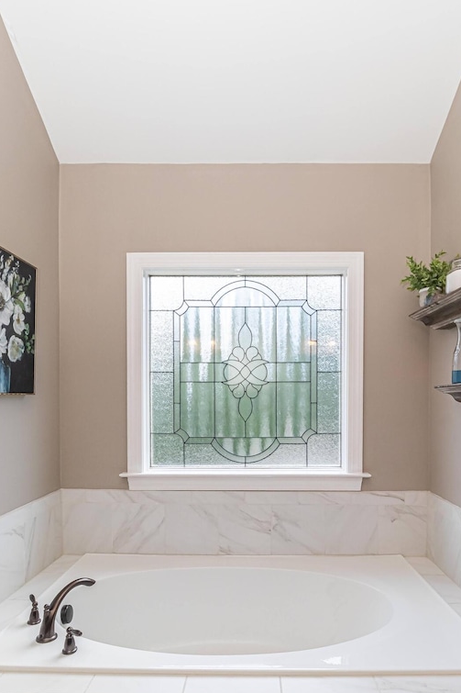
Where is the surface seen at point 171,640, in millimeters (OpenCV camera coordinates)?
(-263, 1315, 2304)

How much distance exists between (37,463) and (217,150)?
5.46 feet

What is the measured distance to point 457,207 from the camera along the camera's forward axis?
7.34ft

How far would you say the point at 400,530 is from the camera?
8.22 ft

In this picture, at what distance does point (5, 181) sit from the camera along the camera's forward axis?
2.12 metres

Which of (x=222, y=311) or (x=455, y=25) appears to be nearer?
(x=455, y=25)

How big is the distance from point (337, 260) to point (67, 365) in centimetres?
142

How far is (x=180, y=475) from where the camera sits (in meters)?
2.54

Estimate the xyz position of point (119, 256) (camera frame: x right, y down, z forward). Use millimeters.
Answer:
(-538, -433, 2635)

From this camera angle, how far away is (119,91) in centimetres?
235

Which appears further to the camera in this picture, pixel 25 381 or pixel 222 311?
pixel 222 311

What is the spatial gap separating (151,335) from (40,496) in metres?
0.92

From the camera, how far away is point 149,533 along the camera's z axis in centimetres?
256

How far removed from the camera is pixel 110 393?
2.61 m

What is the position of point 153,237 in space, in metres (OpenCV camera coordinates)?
(-0.37, -0.53, 2.63)

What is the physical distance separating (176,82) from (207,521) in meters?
1.98

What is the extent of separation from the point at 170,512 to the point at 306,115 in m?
1.95

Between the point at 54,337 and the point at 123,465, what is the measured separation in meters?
0.71

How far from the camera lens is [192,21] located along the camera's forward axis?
2114 mm

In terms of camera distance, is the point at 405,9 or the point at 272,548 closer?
the point at 405,9

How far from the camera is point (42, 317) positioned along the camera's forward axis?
2471 mm
